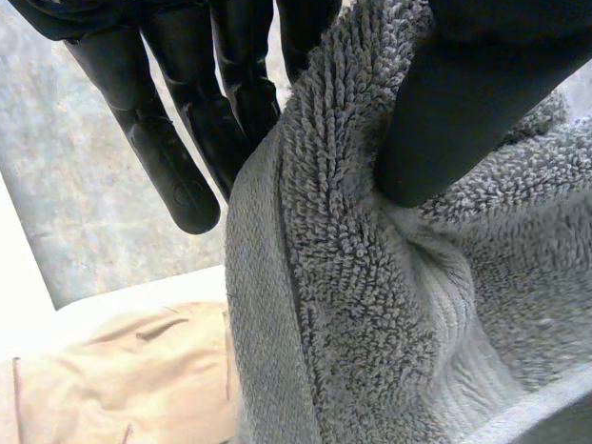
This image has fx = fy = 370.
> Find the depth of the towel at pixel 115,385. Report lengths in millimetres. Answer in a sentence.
The z-distance from the camera to the towel at pixel 115,385 is 335 millimetres.
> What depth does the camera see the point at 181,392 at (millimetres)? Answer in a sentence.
Along the camera's viewing axis, the point at 181,392 is 344 millimetres out.
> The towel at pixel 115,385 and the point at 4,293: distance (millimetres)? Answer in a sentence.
The segment joining the towel at pixel 115,385 and the point at 4,293 has a length of 382 millimetres.
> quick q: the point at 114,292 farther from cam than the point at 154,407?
Yep.
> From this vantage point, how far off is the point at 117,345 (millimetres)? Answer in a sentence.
From the viewpoint of this photo, the point at 117,345 is 352 millimetres away.
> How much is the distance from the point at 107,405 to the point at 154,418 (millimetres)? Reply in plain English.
Straight-line distance, the point at 107,405 to the point at 154,418: 47 millimetres.
